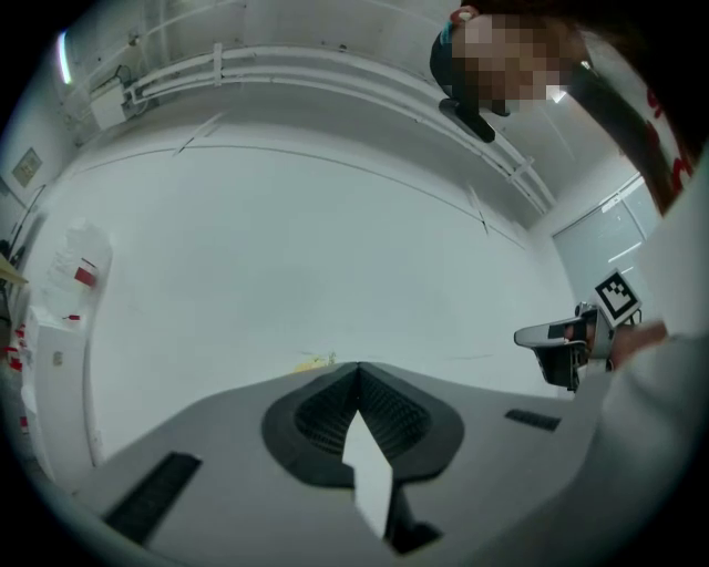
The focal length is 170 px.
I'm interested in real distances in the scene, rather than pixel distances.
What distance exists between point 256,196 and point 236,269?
1.190 ft

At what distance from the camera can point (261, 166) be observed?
70.8cm

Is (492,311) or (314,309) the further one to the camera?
(492,311)

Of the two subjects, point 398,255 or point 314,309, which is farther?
point 398,255

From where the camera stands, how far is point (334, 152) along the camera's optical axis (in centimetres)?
89.4

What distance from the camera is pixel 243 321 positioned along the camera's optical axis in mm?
469

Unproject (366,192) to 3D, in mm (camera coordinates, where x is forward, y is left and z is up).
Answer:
(827, -64, 483)

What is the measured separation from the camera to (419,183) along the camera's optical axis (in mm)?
1014

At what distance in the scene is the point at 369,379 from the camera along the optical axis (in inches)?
3.28

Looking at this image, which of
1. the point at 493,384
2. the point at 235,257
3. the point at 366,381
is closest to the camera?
the point at 366,381

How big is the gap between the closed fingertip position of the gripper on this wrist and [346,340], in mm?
455

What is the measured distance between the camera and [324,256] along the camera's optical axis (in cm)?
62.8

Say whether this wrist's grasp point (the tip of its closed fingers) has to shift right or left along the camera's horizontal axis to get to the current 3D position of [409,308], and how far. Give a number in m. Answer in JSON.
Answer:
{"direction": "right", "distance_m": 0.214}

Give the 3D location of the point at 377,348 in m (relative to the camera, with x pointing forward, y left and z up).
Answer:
(0.558, -0.080, -0.231)

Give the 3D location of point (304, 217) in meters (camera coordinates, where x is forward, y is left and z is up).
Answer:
(0.666, 0.212, 0.275)

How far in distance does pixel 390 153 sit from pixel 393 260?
1.021 m

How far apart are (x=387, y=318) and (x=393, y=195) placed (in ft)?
2.290

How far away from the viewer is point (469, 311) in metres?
0.741

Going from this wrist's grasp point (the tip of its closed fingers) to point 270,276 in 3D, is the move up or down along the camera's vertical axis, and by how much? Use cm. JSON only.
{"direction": "up", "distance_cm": 7.5}

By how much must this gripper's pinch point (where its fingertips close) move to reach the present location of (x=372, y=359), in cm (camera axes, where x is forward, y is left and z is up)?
(43.0, -5.6, -21.1)

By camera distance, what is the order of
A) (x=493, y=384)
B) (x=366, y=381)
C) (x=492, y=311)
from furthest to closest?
(x=492, y=311)
(x=493, y=384)
(x=366, y=381)

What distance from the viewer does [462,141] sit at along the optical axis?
96.3 cm

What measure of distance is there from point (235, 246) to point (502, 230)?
1.942 metres

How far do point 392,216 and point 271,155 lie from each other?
2.514 ft

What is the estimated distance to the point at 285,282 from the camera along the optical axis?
1.811ft

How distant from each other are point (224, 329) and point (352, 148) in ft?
4.259

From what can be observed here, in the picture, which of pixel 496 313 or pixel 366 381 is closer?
pixel 366 381
